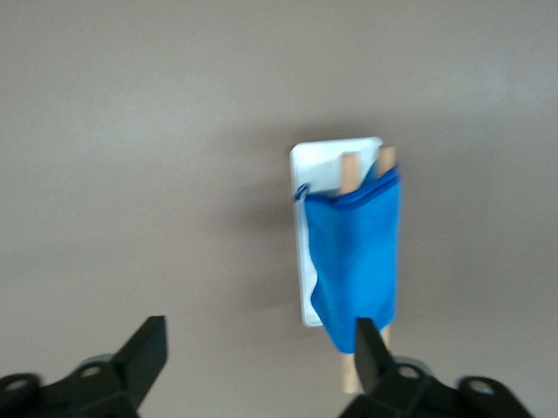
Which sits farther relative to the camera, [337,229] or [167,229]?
[167,229]

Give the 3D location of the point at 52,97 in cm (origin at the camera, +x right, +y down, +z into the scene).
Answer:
(-25.6, -12.8, 37.4)

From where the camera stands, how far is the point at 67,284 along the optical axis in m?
0.426

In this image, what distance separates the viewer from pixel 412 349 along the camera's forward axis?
478 millimetres

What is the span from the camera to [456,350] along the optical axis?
1.581 ft

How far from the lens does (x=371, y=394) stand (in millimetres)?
97

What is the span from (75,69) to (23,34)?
0.191ft

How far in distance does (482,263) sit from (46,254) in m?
0.564

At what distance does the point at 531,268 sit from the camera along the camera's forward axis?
1.501 ft

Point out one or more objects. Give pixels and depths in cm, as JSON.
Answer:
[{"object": "towel", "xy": [357, 260], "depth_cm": 29.7}, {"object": "rails", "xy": [349, 170], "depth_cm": 27.8}]

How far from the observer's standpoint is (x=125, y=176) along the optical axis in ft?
1.308

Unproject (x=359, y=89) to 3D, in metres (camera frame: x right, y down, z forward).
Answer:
(0.090, -0.143, 0.390)

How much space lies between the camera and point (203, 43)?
370 millimetres

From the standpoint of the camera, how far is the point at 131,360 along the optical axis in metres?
0.120

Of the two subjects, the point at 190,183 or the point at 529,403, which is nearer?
the point at 190,183

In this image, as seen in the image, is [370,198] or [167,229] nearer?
[370,198]

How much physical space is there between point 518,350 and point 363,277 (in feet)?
1.175

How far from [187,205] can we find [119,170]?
0.288 feet
